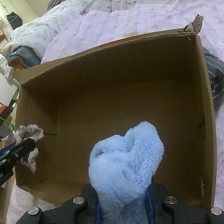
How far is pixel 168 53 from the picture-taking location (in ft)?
0.516

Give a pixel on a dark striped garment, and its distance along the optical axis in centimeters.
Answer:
[218,82], 19.8 centimeters

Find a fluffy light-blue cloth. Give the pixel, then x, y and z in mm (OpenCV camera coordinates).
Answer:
(126, 158), at (9, 30, 94)

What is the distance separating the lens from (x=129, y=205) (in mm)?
83

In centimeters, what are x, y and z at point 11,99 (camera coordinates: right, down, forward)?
(-184.6, -30.9, 233.1)

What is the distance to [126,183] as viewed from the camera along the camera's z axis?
0.082 metres

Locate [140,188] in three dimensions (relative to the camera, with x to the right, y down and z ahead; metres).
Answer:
(0.017, 0.047, 0.082)

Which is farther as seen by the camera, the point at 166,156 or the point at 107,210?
the point at 166,156

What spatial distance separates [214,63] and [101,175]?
240 millimetres

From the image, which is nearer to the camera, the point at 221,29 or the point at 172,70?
the point at 172,70

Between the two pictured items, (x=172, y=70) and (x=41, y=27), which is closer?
(x=172, y=70)

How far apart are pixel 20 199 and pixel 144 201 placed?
35.4 centimetres

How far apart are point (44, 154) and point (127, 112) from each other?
0.182m

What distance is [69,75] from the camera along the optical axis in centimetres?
22.0

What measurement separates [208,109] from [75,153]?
9.40 inches

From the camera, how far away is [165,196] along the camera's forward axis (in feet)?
0.248

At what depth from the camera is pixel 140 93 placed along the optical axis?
0.240 metres

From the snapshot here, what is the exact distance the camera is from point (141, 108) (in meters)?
0.234

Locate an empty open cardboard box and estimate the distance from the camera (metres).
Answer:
(116, 92), 0.261 metres

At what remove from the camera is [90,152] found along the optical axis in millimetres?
257
